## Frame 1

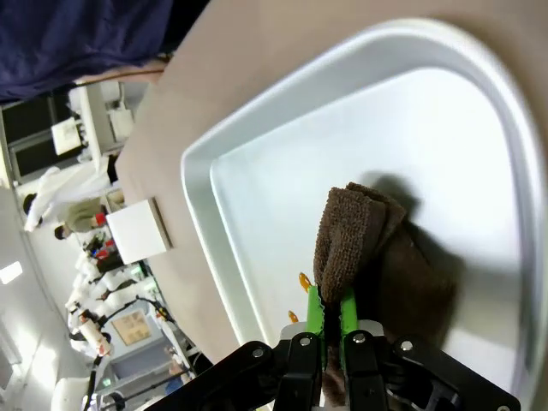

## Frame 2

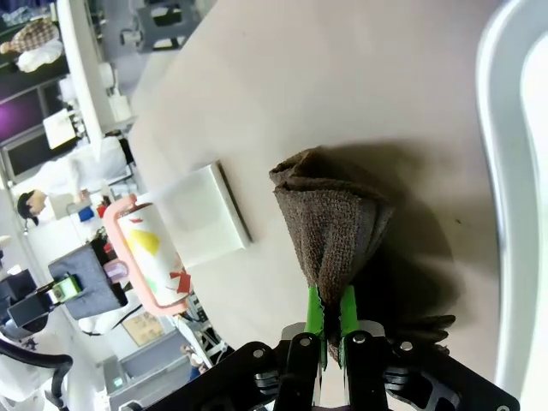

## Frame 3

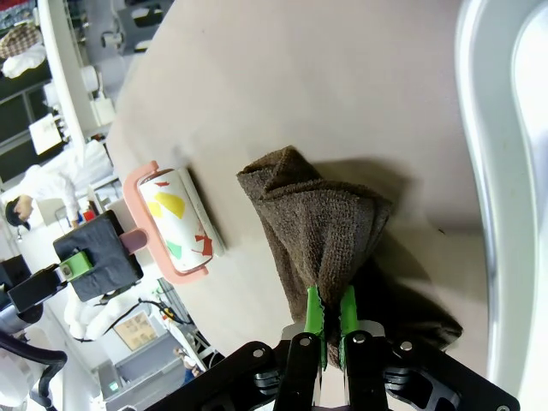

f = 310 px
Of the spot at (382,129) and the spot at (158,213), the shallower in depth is the spot at (382,129).
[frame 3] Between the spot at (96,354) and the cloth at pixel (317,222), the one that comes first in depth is the cloth at pixel (317,222).
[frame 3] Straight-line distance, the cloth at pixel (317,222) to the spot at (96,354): 6408 mm.
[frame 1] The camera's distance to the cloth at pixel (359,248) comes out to 117 mm.
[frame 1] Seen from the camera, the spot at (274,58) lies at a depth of 171 mm.
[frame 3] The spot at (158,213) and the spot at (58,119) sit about 4834 mm from each other.
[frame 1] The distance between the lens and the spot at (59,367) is 3414 mm.
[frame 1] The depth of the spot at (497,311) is 104 mm.
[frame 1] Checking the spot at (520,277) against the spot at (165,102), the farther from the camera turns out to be the spot at (165,102).
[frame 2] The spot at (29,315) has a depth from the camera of 273 mm.
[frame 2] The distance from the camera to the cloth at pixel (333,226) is 129 mm.
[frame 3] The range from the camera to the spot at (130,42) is 1548 mm.
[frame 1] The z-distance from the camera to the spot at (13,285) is 3128 mm.
